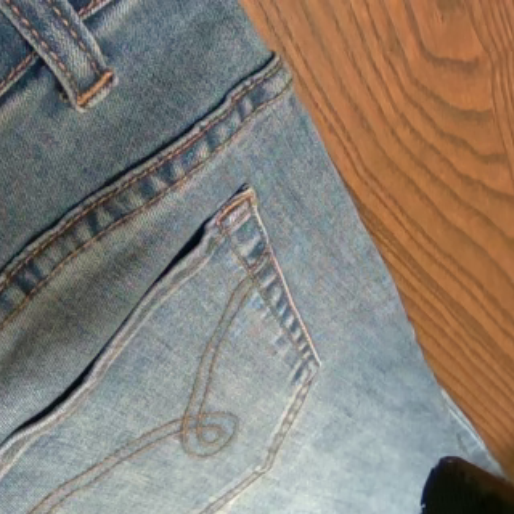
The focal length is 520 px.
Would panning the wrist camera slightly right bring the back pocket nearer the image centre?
no
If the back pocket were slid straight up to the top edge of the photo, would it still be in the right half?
no
